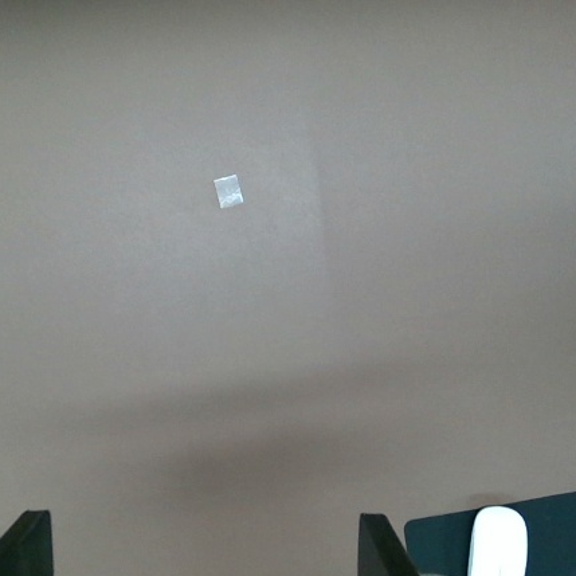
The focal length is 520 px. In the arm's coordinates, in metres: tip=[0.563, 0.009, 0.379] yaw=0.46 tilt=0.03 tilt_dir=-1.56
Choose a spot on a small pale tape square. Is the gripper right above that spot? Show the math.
Small pale tape square: pixel (227, 187)
Spot straight below the gripper: (234, 345)
Error right in the picture ≈ -0.003 m
Error up in the picture ≈ 0.163 m
Picture right, in the arm's axes = (cos(yaw), sin(yaw)) = (cos(0.46), sin(0.46)) = (0.896, 0.444)
Picture up, in the arm's axes = (-sin(yaw), cos(yaw)) = (-0.444, 0.896)
Move = error right × picture right + error up × picture up = -0.003 × (0.896, 0.444) + 0.163 × (-0.444, 0.896) = (-0.075, 0.145) m
Target = tip + move = (0.563, 0.009) + (-0.075, 0.145) = (0.488, 0.154) m
Distance to move = √((-0.075)² + 0.145²) = 0.163 m
Lined up (within 0.02 m)? 0.163 ≥ 0.02, so no
